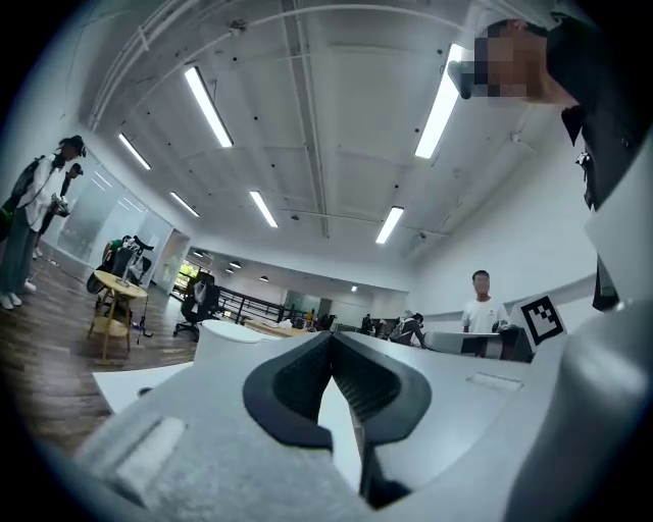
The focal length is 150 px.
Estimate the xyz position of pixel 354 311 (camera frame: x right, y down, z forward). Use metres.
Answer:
(0.937, 1.879, 5.139)

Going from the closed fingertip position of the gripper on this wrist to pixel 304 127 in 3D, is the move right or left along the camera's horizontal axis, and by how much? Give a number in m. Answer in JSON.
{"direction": "left", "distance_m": 0.318}

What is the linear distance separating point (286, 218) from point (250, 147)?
209.1 centimetres

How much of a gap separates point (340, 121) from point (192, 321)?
11.674ft

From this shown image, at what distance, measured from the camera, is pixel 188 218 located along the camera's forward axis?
418.3 cm

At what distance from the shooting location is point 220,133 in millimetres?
1349

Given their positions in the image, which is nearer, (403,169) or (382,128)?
(382,128)

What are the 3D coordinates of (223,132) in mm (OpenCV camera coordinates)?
(-1249, -1519, 1342)

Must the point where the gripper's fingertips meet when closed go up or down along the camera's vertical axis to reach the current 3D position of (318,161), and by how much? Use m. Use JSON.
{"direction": "up", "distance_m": 1.509}

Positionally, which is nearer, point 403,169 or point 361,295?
point 403,169

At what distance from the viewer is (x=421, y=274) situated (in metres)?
3.526

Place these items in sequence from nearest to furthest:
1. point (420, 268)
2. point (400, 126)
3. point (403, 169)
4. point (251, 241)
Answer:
point (400, 126) → point (403, 169) → point (420, 268) → point (251, 241)

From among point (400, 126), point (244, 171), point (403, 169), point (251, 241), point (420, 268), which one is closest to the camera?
point (400, 126)

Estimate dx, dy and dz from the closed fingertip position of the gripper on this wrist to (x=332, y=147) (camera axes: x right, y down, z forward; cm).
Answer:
(6.0, -168.1, 188.3)

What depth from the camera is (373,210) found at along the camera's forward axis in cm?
299.5

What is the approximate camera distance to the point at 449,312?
2200 millimetres

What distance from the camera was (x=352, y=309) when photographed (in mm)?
5163

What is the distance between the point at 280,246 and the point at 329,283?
220.4 centimetres

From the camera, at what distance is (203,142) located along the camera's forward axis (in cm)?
221.3

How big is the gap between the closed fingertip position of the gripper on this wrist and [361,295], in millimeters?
5482

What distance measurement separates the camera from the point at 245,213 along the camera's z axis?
14.986ft

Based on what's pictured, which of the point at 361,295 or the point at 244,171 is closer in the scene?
the point at 244,171

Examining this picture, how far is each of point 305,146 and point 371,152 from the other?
972 millimetres

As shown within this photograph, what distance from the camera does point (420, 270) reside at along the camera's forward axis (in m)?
3.614

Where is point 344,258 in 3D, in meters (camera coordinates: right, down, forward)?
(0.464, 0.027, 4.220)

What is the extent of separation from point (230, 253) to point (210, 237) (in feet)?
3.873

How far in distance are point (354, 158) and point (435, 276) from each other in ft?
9.317
